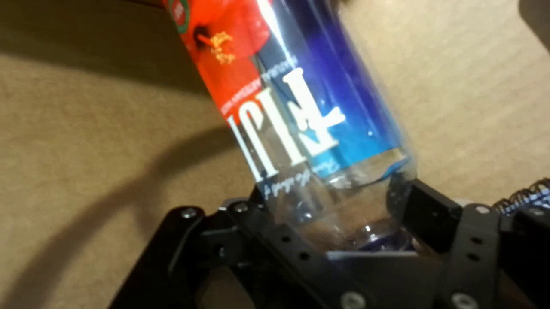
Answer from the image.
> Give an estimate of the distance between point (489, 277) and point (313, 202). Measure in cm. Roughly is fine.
6 centimetres.
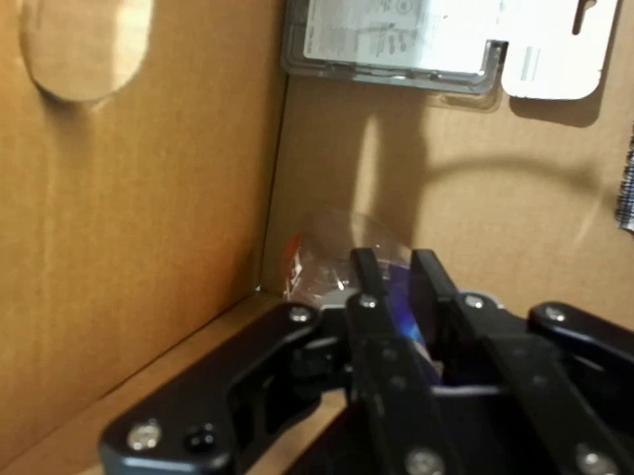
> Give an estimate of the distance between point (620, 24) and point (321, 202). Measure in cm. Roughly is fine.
19 centimetres.
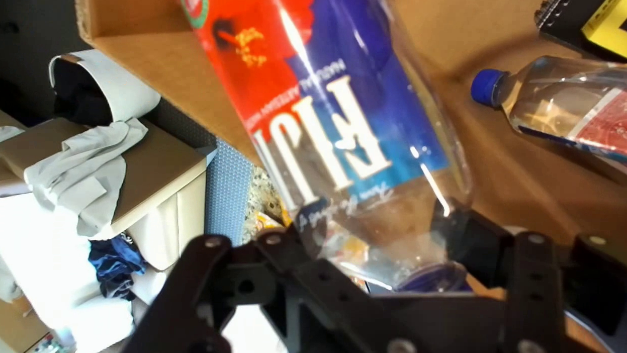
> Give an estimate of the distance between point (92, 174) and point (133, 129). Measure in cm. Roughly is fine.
38 centimetres.
